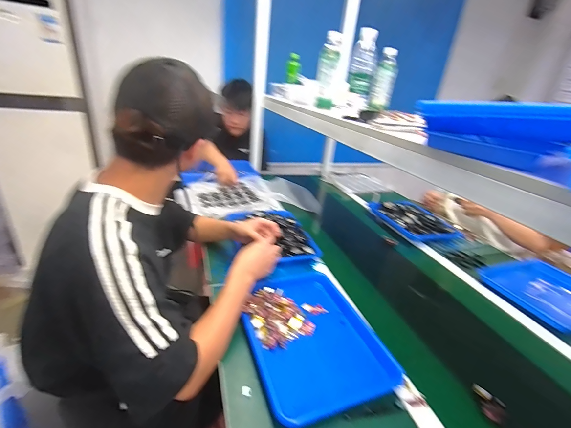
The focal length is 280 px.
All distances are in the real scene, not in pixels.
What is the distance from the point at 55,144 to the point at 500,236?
88.05 inches

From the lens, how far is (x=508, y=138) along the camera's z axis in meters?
0.36

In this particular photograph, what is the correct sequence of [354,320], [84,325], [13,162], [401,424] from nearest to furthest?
[401,424] < [84,325] < [354,320] < [13,162]

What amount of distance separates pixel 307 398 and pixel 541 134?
0.50m

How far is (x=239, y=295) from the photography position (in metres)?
0.59

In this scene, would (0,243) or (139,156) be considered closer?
(139,156)

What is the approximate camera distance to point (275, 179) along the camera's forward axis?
55.47 inches

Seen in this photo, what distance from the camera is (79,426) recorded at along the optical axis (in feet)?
1.92

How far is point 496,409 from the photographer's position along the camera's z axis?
0.49 metres

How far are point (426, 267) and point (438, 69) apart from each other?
1731 mm

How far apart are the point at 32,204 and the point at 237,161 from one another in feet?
3.96

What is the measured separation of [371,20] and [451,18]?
847mm

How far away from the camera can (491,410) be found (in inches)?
19.28

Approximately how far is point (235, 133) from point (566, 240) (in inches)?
53.70

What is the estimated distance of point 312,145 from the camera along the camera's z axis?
1.93 meters

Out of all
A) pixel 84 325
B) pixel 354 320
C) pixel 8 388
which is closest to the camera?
pixel 84 325

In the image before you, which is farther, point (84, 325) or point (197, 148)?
point (197, 148)

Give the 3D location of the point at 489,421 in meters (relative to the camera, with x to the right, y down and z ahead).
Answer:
(0.364, 0.370, 0.504)

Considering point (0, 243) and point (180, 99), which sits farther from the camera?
point (0, 243)

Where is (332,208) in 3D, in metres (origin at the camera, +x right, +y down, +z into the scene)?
(0.239, -0.026, 1.434)

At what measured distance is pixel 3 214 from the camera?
1526mm

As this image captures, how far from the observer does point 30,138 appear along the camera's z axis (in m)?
1.45

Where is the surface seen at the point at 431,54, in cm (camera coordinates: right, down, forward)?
(105.3, -115.1, 204.1)
